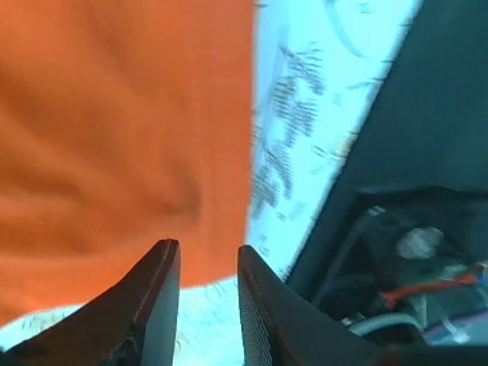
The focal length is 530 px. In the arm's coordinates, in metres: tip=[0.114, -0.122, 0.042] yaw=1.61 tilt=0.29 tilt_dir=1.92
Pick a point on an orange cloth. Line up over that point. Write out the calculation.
Orange cloth: pixel (22, 50)
Going straight down, the gripper lands at: (180, 185)
Offset right in the image ≈ -0.036 m
Offset up in the image ≈ 0.055 m
Image right, in the arm's axes = (cos(yaw), sin(yaw)) = (cos(1.61), sin(1.61)) = (-0.039, 0.999)
Image up, in the arm's axes = (-sin(yaw), cos(yaw)) = (-0.999, -0.039)
Move = offset right · image right + offset up · image up = -0.036 · (-0.039, 0.999) + 0.055 · (-0.999, -0.039) = (-0.054, -0.038) m
New position = tip + move = (0.114, -0.122) + (-0.054, -0.038) = (0.060, -0.160) m
Length of the move = √((-0.054)² + (-0.038)²) = 0.066 m
Lined up before moving (within 0.02 m)? 0.066 ≥ 0.02, so no
